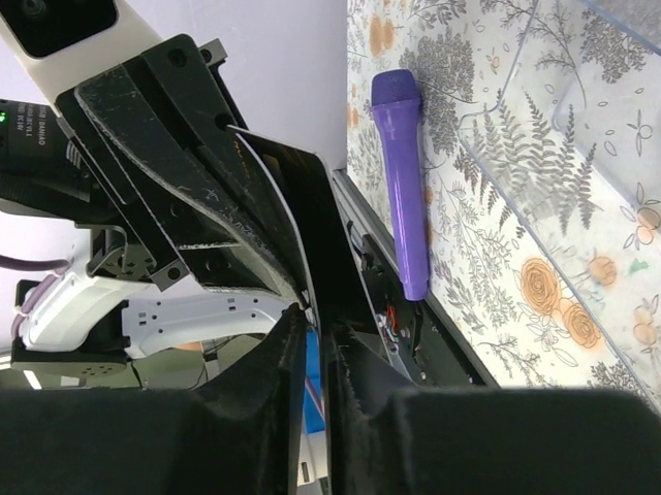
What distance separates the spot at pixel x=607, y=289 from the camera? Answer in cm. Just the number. 25.2
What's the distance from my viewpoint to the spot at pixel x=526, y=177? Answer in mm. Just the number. 305
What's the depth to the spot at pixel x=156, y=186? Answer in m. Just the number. 0.190
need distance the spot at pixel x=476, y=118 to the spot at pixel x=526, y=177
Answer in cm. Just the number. 7.4
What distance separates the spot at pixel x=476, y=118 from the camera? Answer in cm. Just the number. 35.3
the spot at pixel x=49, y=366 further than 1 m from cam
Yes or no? no
